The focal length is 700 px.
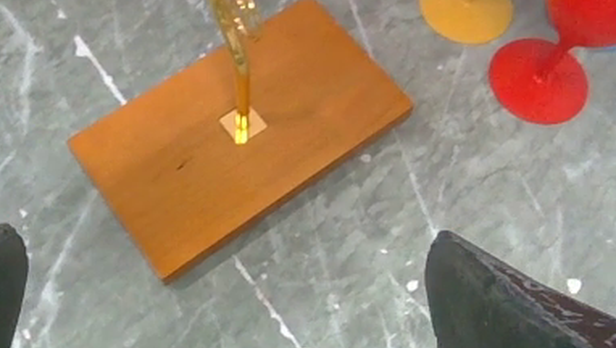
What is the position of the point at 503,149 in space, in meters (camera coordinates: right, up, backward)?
(0.138, 0.018, -0.508)

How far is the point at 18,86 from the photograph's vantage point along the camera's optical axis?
0.496 meters

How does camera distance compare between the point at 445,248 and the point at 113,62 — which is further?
the point at 113,62

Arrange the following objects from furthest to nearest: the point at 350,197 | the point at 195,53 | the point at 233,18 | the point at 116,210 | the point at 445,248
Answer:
the point at 195,53 > the point at 350,197 > the point at 116,210 > the point at 233,18 > the point at 445,248

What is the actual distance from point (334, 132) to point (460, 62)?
12.6cm

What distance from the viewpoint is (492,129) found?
0.514m

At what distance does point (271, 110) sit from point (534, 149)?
0.190 m

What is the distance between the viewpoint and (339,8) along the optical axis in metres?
0.547

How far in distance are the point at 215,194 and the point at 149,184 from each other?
1.73 inches

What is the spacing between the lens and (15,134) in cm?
48.0

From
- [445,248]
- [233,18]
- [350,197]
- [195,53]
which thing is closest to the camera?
[445,248]

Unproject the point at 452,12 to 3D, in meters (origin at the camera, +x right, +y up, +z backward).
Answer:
(0.112, 0.127, -0.551)

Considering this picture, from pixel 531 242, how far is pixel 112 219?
28.2 cm

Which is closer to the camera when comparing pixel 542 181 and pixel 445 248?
pixel 445 248

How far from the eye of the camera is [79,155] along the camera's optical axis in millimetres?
456

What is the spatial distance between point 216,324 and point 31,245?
134mm

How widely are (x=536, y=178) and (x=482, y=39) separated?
11.8cm

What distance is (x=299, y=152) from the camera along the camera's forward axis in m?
0.470

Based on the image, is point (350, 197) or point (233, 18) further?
point (350, 197)

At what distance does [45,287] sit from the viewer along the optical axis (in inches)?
17.26

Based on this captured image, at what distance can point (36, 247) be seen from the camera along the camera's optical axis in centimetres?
44.8

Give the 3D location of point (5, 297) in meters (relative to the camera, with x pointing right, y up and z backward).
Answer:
(-0.059, -0.024, -0.131)

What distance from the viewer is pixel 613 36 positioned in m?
0.417
